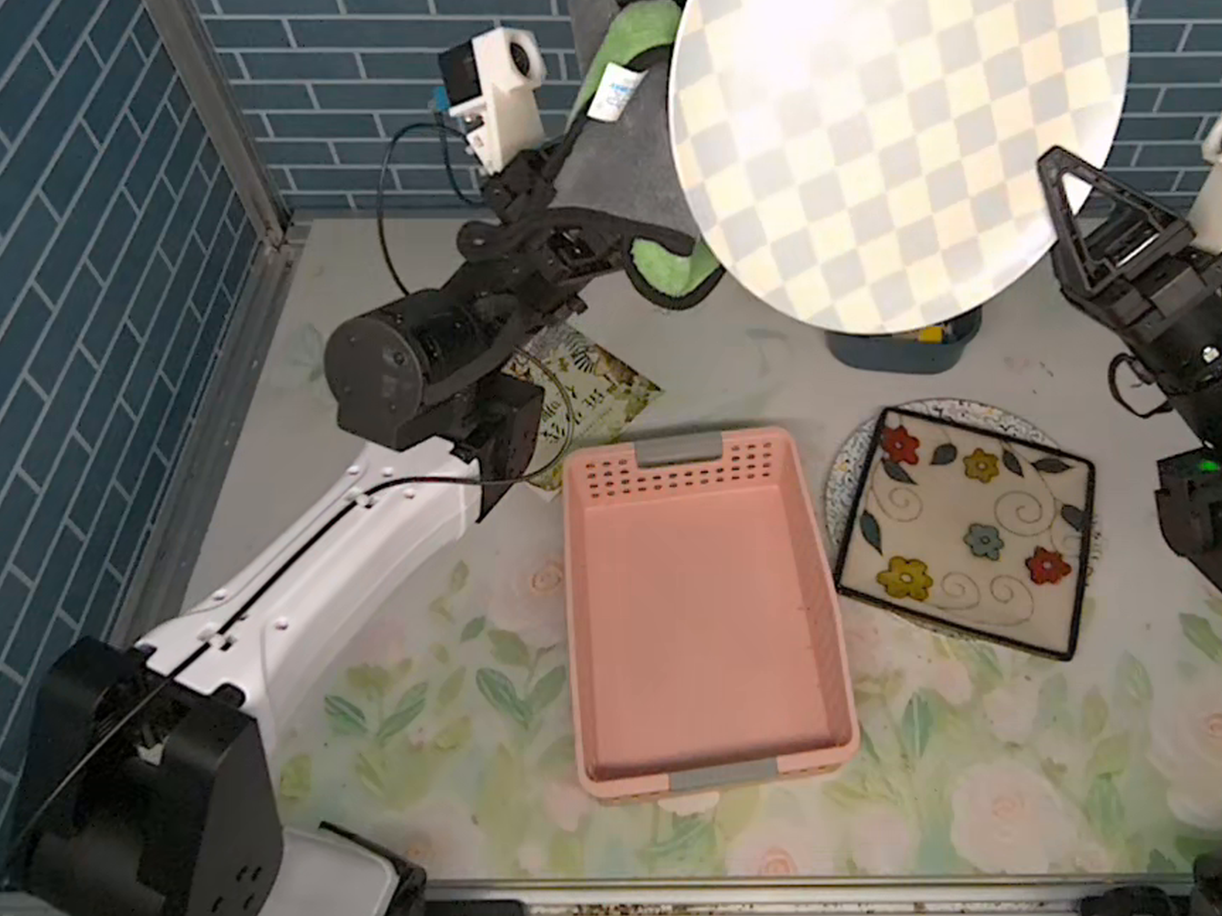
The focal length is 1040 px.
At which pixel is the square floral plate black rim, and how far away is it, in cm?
(986, 534), 95.7 cm
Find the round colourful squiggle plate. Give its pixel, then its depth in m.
(844, 477), 1.001 m
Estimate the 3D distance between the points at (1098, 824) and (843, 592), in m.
0.26
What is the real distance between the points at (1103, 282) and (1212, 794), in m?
0.52
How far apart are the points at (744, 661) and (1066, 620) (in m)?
0.28
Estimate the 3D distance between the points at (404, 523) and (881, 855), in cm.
50.4
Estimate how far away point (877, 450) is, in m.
1.00
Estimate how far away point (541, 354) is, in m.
1.10
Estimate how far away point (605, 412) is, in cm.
105.2
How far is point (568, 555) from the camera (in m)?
0.87
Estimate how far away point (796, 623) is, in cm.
91.8
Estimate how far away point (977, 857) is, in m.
0.80
